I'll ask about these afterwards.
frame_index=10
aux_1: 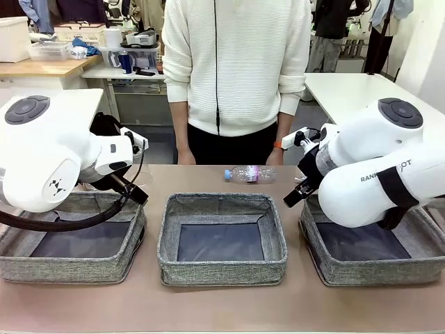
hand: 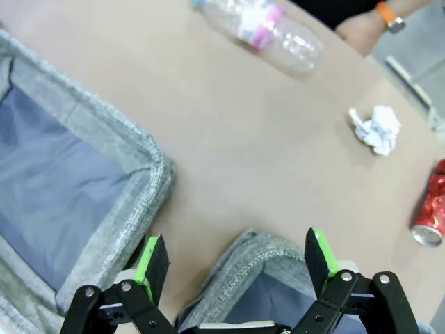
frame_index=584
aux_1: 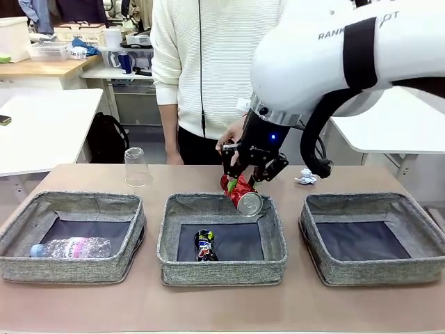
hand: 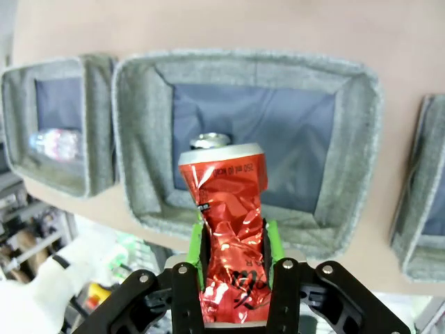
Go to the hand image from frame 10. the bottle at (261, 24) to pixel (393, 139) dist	19.9 cm.
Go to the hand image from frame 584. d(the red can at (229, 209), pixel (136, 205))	22.8 cm.
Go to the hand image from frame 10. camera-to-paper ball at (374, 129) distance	25.7 cm.
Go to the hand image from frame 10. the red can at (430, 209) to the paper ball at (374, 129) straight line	13.6 cm.
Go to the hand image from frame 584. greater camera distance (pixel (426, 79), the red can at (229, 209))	Pixel (426, 79).
